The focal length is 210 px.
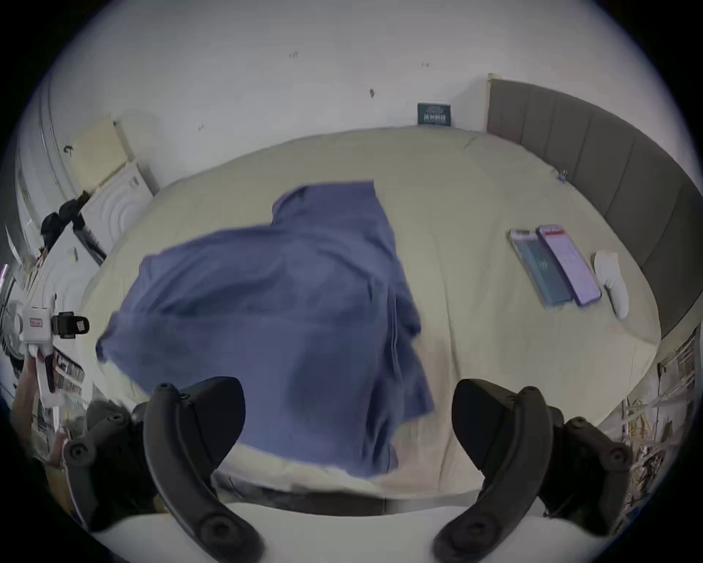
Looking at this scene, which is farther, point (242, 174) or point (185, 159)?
point (185, 159)

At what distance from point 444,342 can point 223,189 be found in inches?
28.85

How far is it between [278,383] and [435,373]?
155mm

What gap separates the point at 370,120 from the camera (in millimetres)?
830

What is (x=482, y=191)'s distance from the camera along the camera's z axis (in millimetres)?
346

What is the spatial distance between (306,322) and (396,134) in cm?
80.5

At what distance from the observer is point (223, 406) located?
0.07 meters

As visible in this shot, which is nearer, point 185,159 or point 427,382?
point 427,382

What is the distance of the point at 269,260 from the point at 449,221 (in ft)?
0.94

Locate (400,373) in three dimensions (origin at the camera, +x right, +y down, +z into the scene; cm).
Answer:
(4.6, 8.6, 18.0)

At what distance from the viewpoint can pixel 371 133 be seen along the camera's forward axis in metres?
0.73

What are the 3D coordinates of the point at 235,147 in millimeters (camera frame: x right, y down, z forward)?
(-658, -766, 903)

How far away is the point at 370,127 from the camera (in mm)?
864

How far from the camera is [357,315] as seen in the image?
8.92 inches

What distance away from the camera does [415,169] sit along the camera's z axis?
0.43m

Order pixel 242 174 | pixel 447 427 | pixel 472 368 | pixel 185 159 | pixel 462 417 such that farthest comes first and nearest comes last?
pixel 185 159
pixel 242 174
pixel 472 368
pixel 447 427
pixel 462 417

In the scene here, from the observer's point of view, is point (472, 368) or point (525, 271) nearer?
point (472, 368)

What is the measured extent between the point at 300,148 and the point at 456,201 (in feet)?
2.19

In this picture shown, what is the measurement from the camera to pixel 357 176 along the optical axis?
440 millimetres

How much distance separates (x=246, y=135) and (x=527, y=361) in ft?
4.49

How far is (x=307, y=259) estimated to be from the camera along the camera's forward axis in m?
0.28

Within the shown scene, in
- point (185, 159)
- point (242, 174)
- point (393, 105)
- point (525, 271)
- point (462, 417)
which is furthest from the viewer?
point (185, 159)

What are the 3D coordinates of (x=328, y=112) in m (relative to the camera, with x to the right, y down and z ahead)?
(-0.114, -0.835, 0.802)
